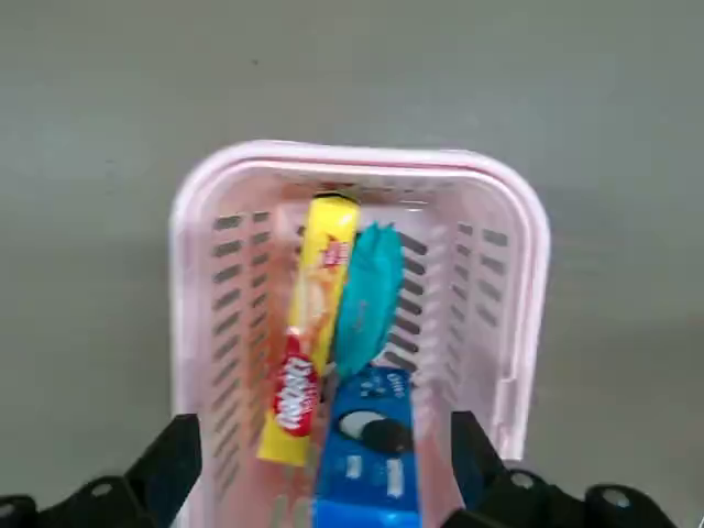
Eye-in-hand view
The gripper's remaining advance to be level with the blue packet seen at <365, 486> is 73 mm.
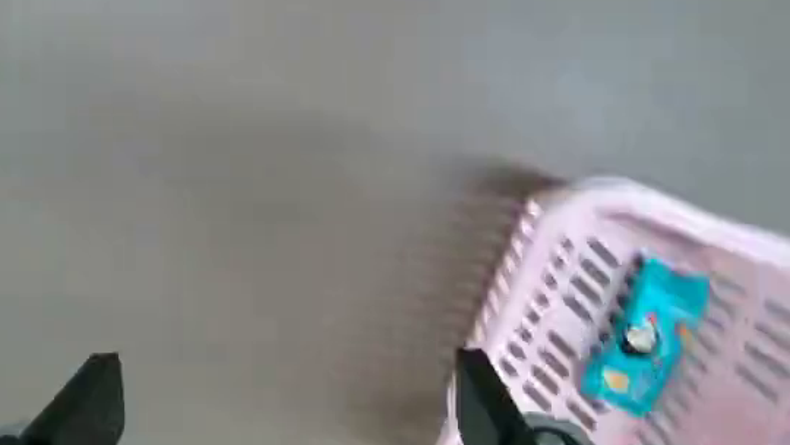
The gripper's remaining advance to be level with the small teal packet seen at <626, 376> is 300 mm.
